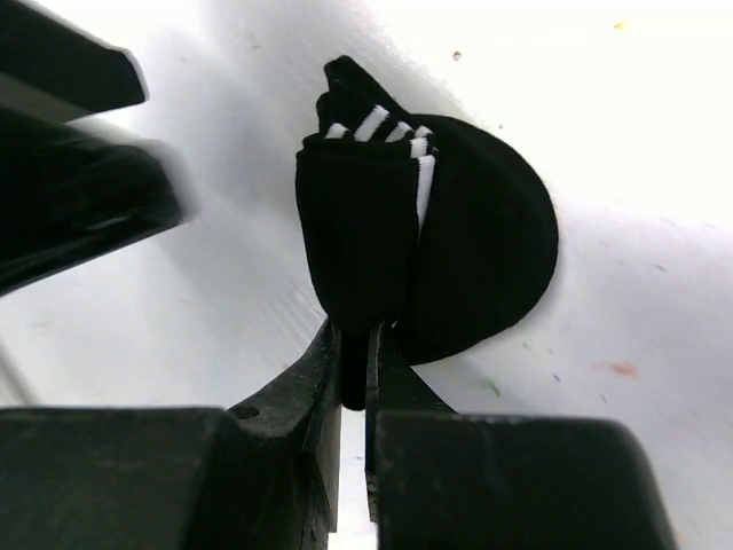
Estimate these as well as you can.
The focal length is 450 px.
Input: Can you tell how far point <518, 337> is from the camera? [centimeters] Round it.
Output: 14 cm
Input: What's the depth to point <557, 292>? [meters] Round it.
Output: 0.13 m
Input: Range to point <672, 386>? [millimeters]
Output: 123 mm
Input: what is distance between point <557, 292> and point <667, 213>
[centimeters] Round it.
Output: 4 cm
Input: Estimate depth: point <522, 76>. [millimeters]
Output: 127 mm
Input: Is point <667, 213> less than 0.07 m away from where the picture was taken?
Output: no
